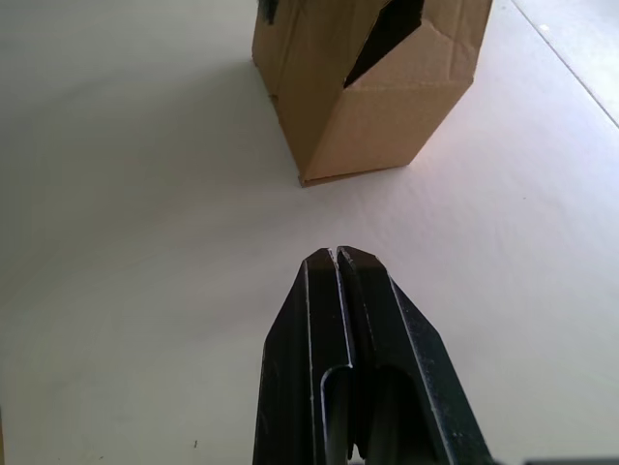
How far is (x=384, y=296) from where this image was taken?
7.0 cm

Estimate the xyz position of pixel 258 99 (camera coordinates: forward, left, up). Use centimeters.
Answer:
(21.4, 2.8, 7.5)

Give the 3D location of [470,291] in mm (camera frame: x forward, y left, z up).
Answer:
(180, -77, -28)

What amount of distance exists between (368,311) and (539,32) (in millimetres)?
300

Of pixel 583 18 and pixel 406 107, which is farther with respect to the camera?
pixel 583 18

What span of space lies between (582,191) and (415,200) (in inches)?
3.88

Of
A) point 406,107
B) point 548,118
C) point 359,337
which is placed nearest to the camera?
point 359,337

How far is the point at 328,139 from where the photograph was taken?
0.17 meters

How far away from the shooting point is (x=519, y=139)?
223mm

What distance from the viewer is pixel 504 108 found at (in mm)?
233

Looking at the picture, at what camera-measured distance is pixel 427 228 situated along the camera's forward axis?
192mm

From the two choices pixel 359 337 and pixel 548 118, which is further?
pixel 548 118

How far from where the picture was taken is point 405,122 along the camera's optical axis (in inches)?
6.98

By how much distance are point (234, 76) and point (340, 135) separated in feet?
0.29

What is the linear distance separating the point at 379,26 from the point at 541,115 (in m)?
0.16

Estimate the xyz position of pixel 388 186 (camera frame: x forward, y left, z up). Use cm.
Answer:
(20.0, -4.2, 2.4)

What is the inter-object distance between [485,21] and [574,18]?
205 millimetres

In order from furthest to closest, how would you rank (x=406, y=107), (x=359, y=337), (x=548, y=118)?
(x=548, y=118) → (x=406, y=107) → (x=359, y=337)

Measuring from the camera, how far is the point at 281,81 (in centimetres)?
19.8

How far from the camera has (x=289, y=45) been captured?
0.18 metres

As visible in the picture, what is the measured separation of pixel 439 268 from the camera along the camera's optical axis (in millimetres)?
183

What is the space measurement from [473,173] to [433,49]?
0.09 m

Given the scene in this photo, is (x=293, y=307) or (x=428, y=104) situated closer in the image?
(x=293, y=307)
